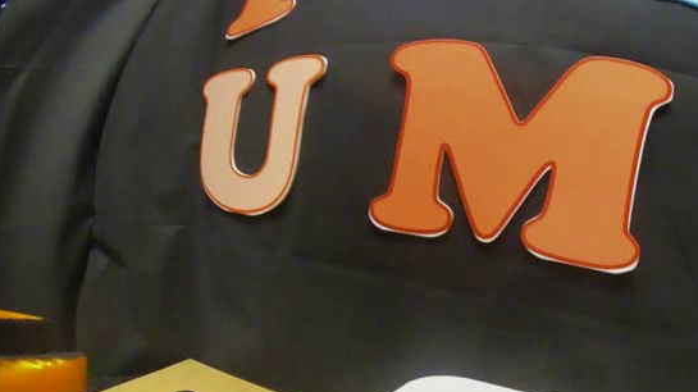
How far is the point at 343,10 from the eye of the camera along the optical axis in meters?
0.600

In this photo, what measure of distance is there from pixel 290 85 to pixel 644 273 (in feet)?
1.929

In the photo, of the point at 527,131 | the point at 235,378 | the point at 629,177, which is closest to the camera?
the point at 629,177

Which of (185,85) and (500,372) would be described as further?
(185,85)

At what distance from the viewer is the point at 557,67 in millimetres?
429

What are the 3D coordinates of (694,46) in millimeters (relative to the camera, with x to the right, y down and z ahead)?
(377, -255, 342)

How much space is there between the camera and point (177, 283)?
84.2 cm

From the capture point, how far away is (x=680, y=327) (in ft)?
1.141

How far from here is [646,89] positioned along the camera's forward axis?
0.372 meters

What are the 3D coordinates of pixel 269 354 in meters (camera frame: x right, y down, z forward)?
(-0.164, 0.320, 0.713)

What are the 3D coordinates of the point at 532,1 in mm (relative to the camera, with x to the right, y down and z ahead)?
(202, -311, 451)

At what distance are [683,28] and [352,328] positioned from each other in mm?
676

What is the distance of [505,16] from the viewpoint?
46.8 cm

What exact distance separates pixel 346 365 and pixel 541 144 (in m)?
0.483

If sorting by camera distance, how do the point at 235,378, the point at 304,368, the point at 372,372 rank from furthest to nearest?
the point at 235,378 → the point at 304,368 → the point at 372,372

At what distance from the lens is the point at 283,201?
652mm

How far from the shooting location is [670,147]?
14.23 inches

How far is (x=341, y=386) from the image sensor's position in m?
0.634

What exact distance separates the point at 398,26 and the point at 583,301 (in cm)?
49.3

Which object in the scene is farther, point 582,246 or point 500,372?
point 500,372

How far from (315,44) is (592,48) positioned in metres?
0.397

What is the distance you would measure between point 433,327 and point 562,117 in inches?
13.97
